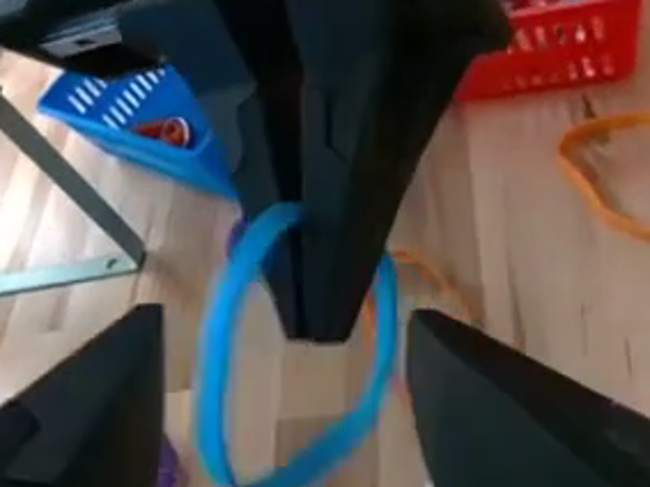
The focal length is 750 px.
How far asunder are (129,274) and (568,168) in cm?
22.4

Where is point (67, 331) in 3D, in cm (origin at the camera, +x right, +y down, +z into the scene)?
(-14.1, 4.8, 39.2)

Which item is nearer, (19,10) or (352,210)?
(352,210)

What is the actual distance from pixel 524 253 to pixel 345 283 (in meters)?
0.176

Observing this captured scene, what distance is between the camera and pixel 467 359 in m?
0.090

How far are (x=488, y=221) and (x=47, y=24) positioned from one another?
20.7 centimetres

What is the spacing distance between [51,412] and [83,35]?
14.3 centimetres

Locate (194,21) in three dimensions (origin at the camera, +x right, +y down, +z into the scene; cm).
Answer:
(-2.7, -4.5, 14.9)

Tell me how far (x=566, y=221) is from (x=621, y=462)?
257 mm

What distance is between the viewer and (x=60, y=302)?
40.8cm

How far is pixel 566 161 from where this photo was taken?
0.325 meters

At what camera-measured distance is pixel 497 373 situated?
0.284 ft

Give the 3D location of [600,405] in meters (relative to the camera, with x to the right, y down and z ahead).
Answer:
(0.027, 0.016, 0.080)

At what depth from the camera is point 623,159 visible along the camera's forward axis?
1.048 ft

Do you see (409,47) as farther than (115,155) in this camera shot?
No

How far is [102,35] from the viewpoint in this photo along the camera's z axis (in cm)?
19.0

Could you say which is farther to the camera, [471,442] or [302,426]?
[302,426]

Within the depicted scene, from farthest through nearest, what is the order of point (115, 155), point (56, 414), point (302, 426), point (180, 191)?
1. point (115, 155)
2. point (180, 191)
3. point (302, 426)
4. point (56, 414)

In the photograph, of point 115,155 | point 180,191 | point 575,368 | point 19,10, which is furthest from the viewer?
point 115,155

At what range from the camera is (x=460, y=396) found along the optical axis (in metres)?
0.092

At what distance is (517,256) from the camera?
1.025 feet

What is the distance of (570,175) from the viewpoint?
32.4 centimetres

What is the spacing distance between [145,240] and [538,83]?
21.6cm
